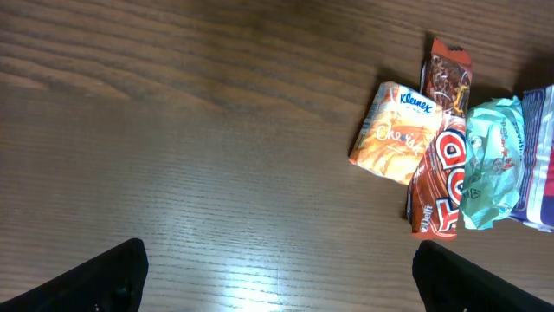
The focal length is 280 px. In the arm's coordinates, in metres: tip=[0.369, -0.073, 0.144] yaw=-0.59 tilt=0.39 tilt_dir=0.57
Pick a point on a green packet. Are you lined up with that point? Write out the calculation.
Green packet: at (495, 139)
Going straight down, the gripper lands at: (250, 177)
Error right in the image ≈ 0.207 m
Error up in the image ≈ 0.035 m
Image right, in the arm's axes = (cos(yaw), sin(yaw)) = (cos(-0.59), sin(-0.59)) = (0.831, -0.556)
Image up, in the arm's axes = (-sin(yaw), cos(yaw)) = (0.556, 0.831)
Move = error right × image right + error up × image up = 0.207 × (0.831, -0.556) + 0.035 × (0.556, 0.831) = (0.191, -0.086) m
Goal = tip + move = (0.369, -0.073) + (0.191, -0.086) = (0.560, -0.159) m
Length of the move = √(0.191² + (-0.086)²) = 0.209 m
Lined up (within 0.02 m)? 0.209 ≥ 0.02, so no
